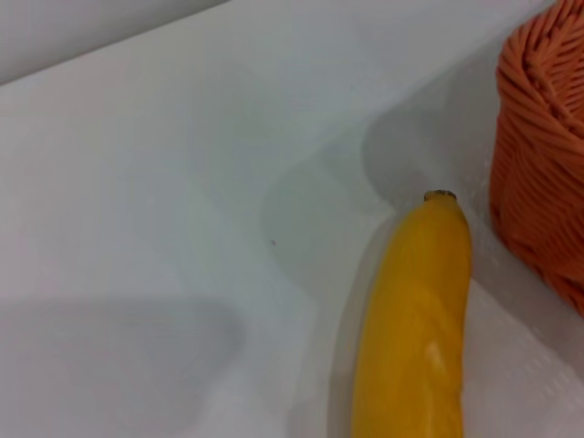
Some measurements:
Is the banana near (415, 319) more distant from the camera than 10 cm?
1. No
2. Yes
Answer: 2
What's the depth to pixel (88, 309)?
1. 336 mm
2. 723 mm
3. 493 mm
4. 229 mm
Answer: 4
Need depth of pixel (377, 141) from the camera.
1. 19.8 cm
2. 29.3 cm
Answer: 2
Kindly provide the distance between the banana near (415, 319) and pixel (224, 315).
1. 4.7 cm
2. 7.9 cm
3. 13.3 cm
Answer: 2
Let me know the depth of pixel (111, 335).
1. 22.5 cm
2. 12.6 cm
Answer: 1
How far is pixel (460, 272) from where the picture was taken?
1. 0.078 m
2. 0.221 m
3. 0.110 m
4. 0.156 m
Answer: 2
